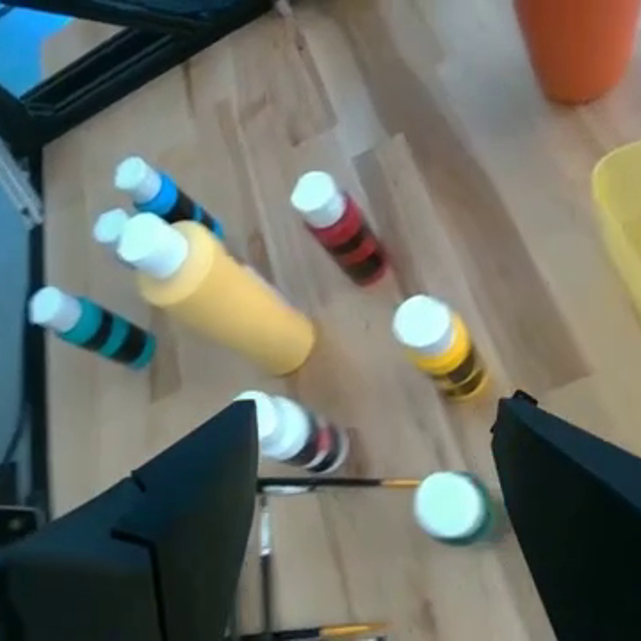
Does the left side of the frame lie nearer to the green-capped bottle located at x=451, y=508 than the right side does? no
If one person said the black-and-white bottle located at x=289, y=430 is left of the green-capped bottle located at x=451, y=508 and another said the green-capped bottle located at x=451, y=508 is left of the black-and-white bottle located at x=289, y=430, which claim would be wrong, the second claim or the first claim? the second claim
